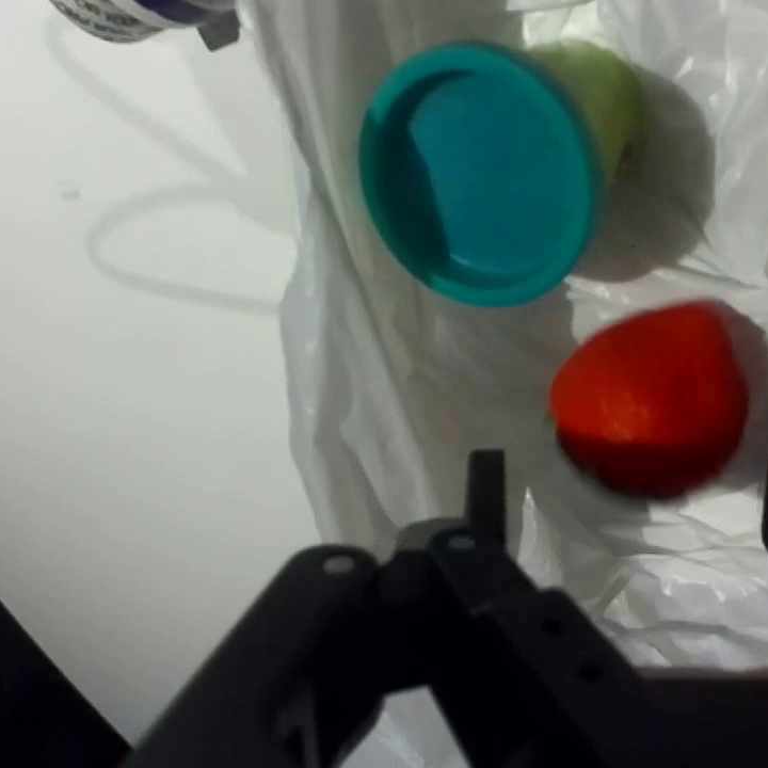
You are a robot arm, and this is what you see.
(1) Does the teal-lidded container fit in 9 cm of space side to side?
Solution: Yes.
